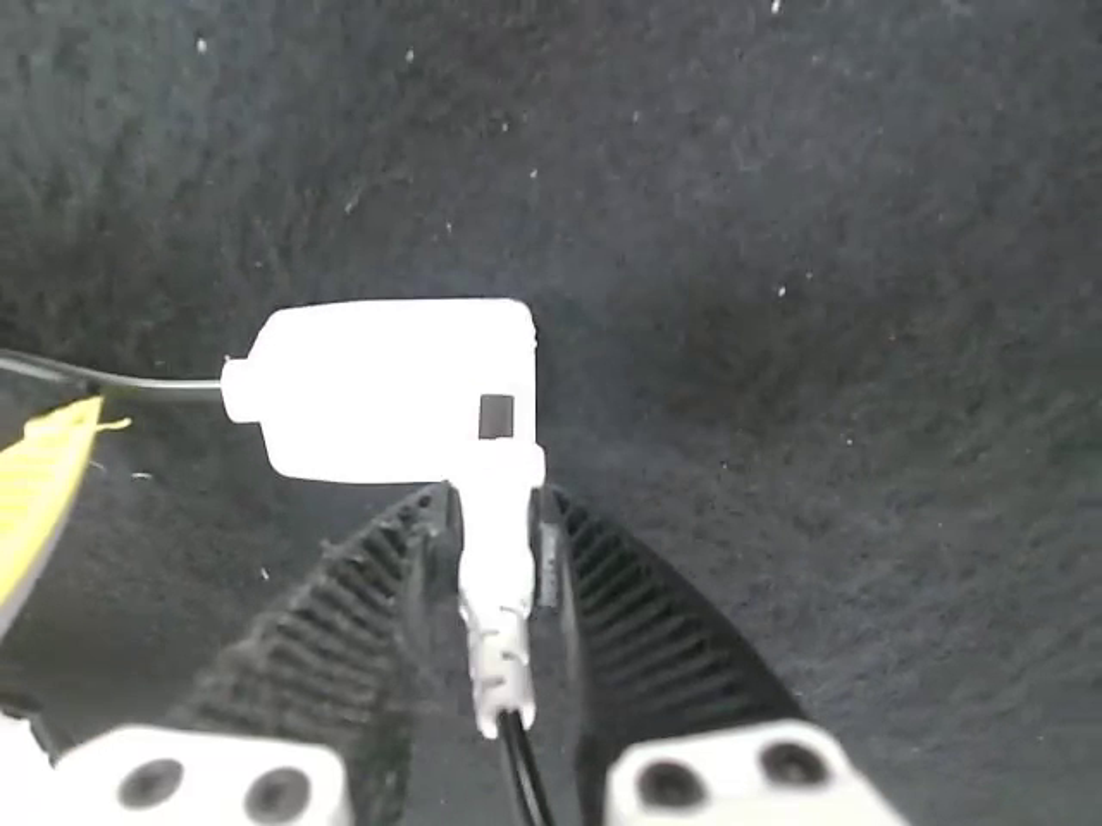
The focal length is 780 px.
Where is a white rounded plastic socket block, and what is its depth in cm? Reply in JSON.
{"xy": [365, 391], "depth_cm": 13.9}
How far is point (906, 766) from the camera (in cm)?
21.2
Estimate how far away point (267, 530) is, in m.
0.175
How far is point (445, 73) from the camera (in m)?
0.119
